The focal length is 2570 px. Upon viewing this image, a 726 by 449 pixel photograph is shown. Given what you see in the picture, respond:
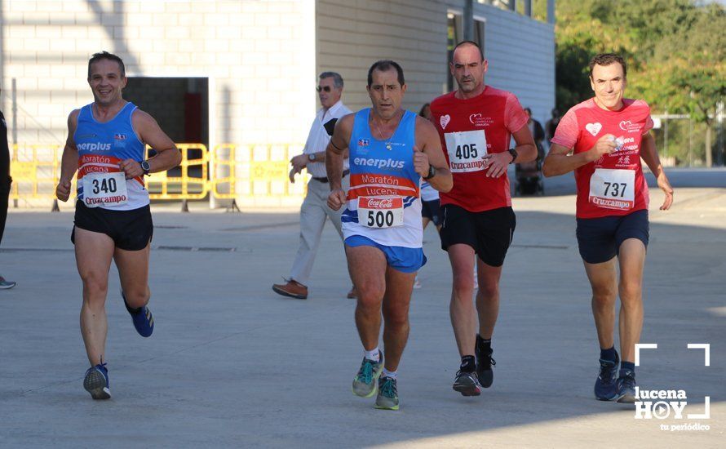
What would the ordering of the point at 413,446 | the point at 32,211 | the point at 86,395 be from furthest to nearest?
the point at 32,211 > the point at 86,395 > the point at 413,446

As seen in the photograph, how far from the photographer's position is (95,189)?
15095 millimetres

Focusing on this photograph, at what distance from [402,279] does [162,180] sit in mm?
34084

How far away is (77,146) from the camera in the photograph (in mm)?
15462

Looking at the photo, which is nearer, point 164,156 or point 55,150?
point 164,156

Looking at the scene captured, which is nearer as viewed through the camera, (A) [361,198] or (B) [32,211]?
(A) [361,198]

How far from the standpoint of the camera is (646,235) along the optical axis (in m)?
14.6

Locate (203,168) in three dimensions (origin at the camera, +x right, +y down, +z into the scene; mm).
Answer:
(-2975, -1042, 47994)

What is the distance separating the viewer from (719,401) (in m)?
14.1

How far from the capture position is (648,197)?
1516 centimetres

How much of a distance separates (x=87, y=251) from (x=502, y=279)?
1171cm

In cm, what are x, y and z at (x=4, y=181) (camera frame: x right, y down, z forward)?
(-337, -40, 2417)

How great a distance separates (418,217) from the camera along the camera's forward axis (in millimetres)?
14264

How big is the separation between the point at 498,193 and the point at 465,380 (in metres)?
1.46

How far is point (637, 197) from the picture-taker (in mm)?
14645

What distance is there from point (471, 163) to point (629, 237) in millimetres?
1138

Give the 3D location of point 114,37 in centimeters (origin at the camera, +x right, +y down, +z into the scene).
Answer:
(-465, -350, 4815)

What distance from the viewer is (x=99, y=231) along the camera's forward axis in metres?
15.1

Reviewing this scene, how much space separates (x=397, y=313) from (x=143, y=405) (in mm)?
1486

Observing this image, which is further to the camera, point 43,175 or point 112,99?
point 43,175

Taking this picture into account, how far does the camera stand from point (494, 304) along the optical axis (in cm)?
1552

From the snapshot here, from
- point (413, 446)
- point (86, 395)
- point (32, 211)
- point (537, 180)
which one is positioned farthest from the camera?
point (537, 180)

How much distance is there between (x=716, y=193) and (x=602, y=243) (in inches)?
1591
